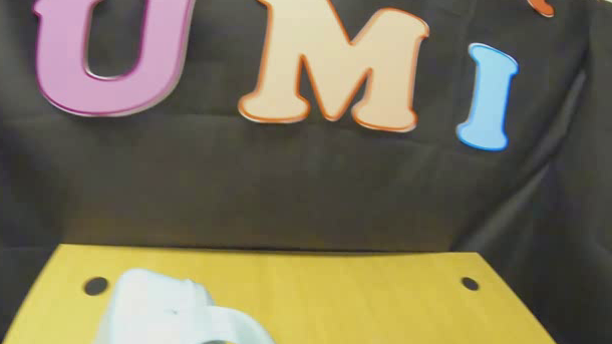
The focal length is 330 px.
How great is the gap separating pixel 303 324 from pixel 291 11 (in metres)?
0.58

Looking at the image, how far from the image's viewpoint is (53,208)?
508mm

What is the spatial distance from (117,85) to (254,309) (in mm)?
485

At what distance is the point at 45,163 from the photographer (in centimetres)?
46.5

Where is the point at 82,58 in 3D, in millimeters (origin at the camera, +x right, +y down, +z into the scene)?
(-345, -239, 401)

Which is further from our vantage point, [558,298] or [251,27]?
[558,298]

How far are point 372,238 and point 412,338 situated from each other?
281 mm

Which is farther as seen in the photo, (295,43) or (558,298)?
(558,298)

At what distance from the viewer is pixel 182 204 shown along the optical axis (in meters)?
0.57

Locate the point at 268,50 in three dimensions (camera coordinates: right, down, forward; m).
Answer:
(-0.056, -0.225, 0.482)

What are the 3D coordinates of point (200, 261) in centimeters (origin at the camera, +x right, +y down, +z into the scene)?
(-21.4, 19.6, 59.4)

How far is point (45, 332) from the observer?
330mm

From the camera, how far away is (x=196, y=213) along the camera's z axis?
1.931 ft

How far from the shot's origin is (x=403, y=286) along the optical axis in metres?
0.62

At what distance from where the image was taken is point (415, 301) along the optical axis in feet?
1.88

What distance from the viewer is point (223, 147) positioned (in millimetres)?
542

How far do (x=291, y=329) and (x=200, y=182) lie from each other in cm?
33.6

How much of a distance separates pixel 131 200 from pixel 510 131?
0.83m

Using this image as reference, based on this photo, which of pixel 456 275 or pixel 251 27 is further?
pixel 456 275

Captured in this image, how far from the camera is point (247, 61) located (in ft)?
1.58

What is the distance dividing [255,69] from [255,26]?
8.4cm
